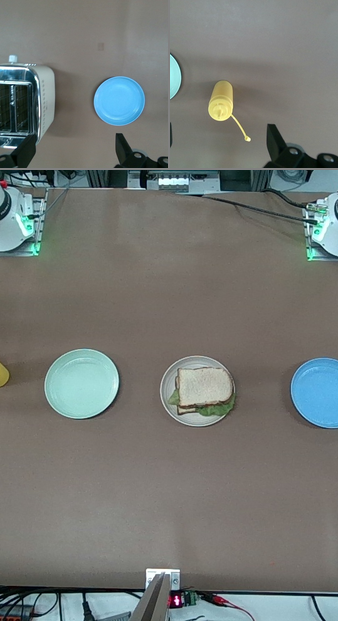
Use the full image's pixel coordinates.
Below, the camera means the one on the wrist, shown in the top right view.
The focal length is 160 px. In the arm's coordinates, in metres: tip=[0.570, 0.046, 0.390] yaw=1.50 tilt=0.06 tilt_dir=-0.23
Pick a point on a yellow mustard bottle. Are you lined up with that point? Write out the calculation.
Yellow mustard bottle: pixel (220, 100)
Going straight down, the gripper lands at: (228, 65)
Offset right in the picture ≈ -0.017 m
Offset up in the picture ≈ -0.061 m
Picture right, in the arm's axes = (cos(yaw), sin(yaw)) = (cos(1.50), sin(1.50)) = (0.071, 0.997)
Picture up, in the arm's axes = (-sin(yaw), cos(yaw)) = (-0.997, 0.071)
Move = offset right · picture right + offset up · picture up = -0.017 · (0.071, 0.997) + (-0.061) · (-0.997, 0.071) = (0.060, -0.021) m
Target = tip + move = (0.570, 0.046) + (0.060, -0.021) = (0.630, 0.025) m
Distance to move = √(0.060² + (-0.021)²) = 0.064 m
Lined up (within 0.02 m)? 0.064 ≥ 0.02, so no
